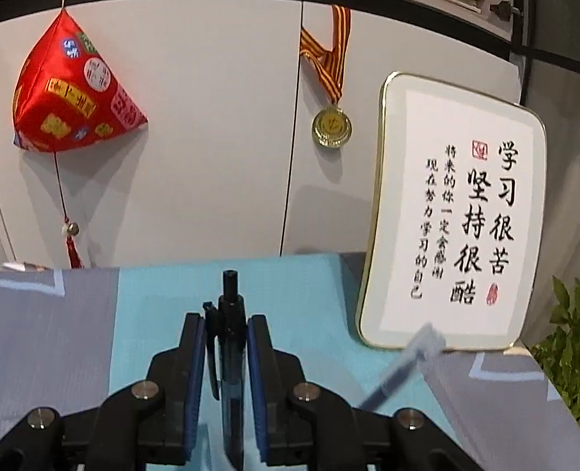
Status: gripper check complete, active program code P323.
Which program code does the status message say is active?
The active program code is P323.

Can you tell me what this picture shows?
A dark pen stands upright near the gripper's fingers, with a red hanging ornament, a medal on a striped ribbon and a white sign with Chinese writing behind it.

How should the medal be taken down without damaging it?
Lift it gently by its ribbon.

Which is farther away in this picture, the red pouch at (72, 97) or the dark pen at (230, 366)?
The red pouch.

Give me the depth of the medal at (333, 126).
0.523 m.

